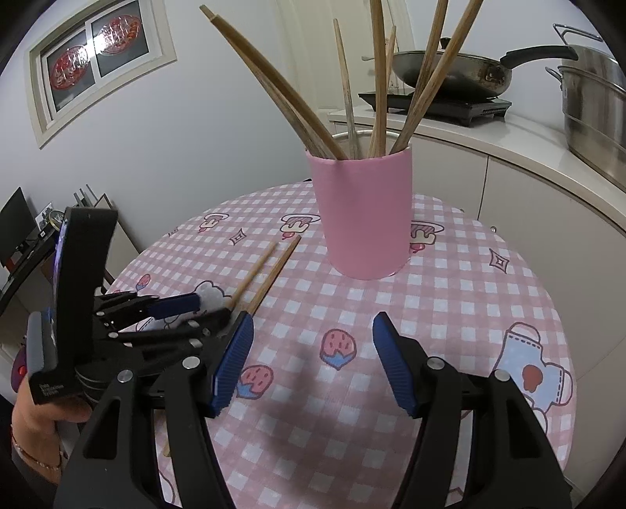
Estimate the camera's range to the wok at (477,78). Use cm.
28.7 cm.
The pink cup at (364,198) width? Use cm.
About 7.3 cm.
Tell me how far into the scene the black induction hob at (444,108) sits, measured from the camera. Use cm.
It's 31.9 cm away.
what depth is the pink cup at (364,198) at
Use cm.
About 15.4 cm from the camera.
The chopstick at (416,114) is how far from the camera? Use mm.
114 mm, roughly.
